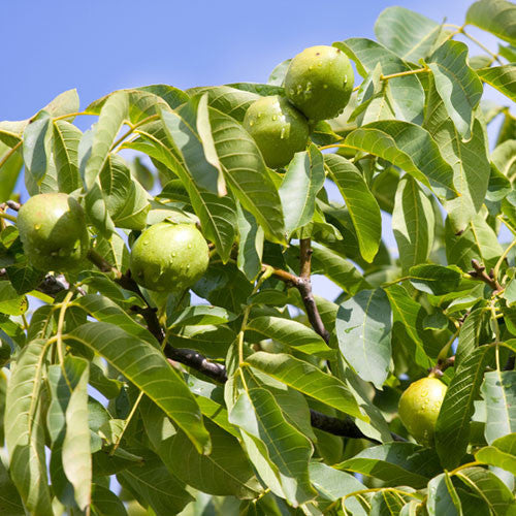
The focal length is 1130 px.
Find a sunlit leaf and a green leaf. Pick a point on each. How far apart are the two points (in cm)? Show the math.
Sunlit leaf: at (147, 375), depth ≈ 66.4 cm
Green leaf: at (460, 160), depth ≈ 81.4 cm
Difference in the image plane ≈ 25.2 cm
Depth difference = 81.4 - 66.4 = 15.0 cm
Distance = sqrt(difference in the image plane^2 + depth difference^2) = sqrt(25.2^2 + 15.0^2) = 29.3 cm
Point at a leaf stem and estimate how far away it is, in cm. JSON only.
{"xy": [61, 333], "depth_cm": 70.6}
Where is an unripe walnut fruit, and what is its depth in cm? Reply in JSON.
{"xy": [54, 232], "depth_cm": 70.3}
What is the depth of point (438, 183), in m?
0.79
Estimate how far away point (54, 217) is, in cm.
70.6
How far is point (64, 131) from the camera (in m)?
0.77
